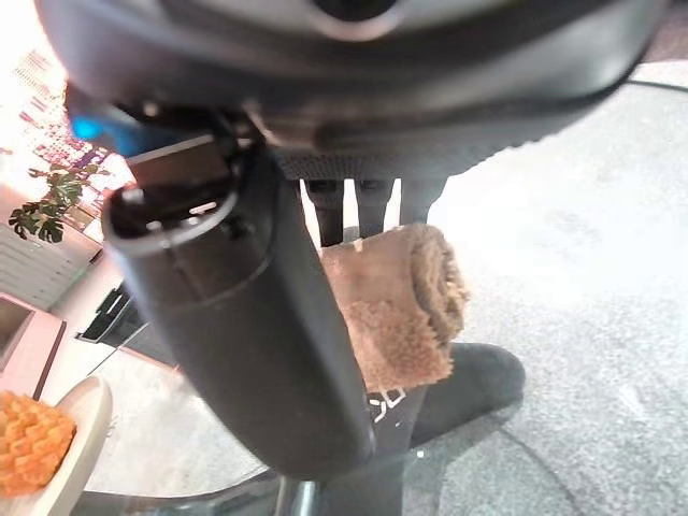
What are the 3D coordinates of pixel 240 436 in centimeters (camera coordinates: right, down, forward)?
(-2.5, 4.1, 7.9)

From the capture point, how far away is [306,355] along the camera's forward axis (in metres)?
0.071

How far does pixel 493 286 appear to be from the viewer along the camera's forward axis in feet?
1.855

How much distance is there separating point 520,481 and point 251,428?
43.6 centimetres

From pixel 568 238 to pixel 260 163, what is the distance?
2.042 feet

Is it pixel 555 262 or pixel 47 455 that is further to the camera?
pixel 555 262

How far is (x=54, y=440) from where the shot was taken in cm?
32.8

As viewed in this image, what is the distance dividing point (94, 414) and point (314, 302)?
0.367 meters

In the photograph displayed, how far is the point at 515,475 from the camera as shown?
15.17 inches

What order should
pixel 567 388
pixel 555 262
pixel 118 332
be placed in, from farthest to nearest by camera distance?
pixel 118 332
pixel 555 262
pixel 567 388

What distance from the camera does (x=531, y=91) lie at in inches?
1.96

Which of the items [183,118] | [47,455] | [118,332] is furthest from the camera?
[118,332]

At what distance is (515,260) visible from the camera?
1.881ft

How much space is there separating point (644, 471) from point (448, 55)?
468 millimetres

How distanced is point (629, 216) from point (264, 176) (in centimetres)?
64.5

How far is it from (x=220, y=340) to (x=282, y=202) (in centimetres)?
3.0

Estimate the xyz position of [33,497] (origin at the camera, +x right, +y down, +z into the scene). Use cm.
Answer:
(-29.7, 22.2, 30.4)

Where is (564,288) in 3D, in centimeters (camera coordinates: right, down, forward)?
(33.7, 3.2, 49.1)

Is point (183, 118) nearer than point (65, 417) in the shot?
Yes

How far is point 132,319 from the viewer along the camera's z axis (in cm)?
75.9

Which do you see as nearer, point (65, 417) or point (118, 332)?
point (65, 417)

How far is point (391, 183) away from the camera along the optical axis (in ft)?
0.381

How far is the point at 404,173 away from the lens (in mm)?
74
